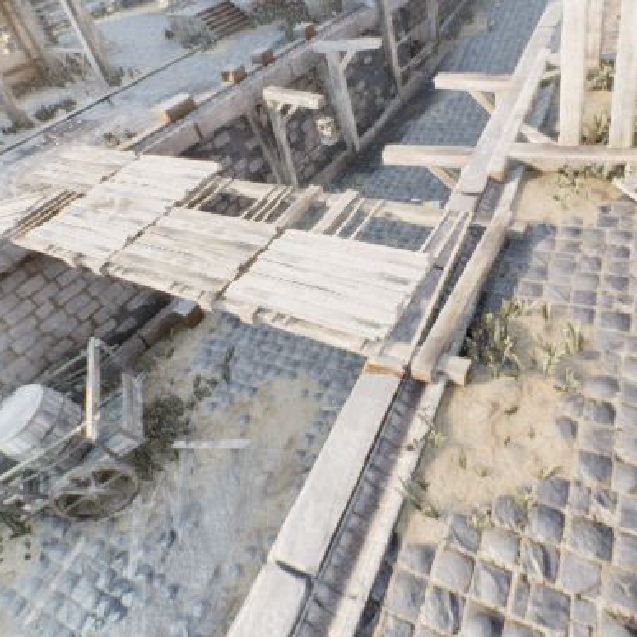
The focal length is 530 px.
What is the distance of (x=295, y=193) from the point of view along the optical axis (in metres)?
7.41

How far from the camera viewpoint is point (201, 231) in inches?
279

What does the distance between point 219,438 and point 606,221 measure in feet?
22.0

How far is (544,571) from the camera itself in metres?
3.65

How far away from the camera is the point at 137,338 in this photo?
10.9 meters

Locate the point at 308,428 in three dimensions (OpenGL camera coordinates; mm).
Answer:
(-132, -1699, -8870)

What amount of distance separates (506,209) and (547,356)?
88.7 inches

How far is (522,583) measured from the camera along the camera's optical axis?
11.9 feet

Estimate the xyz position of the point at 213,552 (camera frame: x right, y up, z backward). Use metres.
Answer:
(-1.42, -3.13, -7.93)

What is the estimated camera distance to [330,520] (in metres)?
4.11

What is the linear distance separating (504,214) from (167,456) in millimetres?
6630

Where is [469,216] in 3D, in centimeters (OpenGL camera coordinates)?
(179, 122, -600)

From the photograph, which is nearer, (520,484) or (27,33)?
(520,484)

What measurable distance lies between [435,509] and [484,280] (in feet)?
8.18

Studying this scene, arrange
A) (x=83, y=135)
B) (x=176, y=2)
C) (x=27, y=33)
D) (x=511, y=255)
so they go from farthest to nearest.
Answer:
1. (x=176, y=2)
2. (x=27, y=33)
3. (x=83, y=135)
4. (x=511, y=255)

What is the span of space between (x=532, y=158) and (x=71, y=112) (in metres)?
11.5

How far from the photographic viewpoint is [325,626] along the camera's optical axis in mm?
3790

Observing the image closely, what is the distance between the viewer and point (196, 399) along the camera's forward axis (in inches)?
390

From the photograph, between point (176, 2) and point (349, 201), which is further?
point (176, 2)

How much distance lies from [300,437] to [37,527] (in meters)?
4.25

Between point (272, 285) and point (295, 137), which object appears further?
point (295, 137)

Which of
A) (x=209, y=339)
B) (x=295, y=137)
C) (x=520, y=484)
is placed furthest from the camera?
(x=295, y=137)

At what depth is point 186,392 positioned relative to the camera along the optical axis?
33.1 feet
